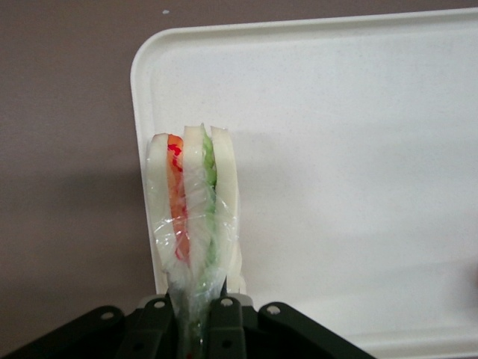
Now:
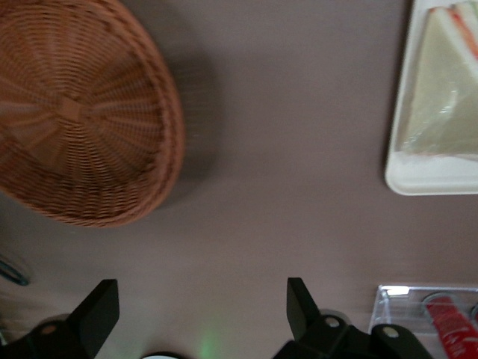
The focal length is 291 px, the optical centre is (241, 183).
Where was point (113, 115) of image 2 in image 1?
out of view
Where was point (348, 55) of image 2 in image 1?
[84, 180]
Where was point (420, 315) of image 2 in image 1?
out of view
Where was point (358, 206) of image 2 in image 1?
out of view
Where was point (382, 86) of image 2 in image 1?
[139, 218]
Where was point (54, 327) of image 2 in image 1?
on the gripper
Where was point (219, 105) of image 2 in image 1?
out of view
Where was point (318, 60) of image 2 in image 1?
[46, 185]
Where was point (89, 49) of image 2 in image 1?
out of view
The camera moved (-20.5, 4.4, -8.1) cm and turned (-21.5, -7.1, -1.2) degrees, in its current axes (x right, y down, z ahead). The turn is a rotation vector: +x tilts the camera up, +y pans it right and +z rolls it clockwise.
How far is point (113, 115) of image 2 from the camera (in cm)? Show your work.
In image 1: out of view, so can't triangulate
Depth ≈ 35.0 cm
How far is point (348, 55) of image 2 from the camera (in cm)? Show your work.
In image 1: (84, 180)
Lens distortion: small
Corrected for the turn = (84, 180) rotated by (21.5, 7.1, 1.2) degrees = (119, 65)
Shift in x = 119 − 348 = -229 px
Pixels from centre = 119 − 241 = -122 px
Depth = (focal length × move right − pixels from centre × move ahead) ÷ shift = (291 × (-20.5) − (-122) × (-8.1)) ÷ (-229) = (-5965.5 − 988.2) ÷ (-229) = -6953.7 ÷ (-229) = 30.4 cm
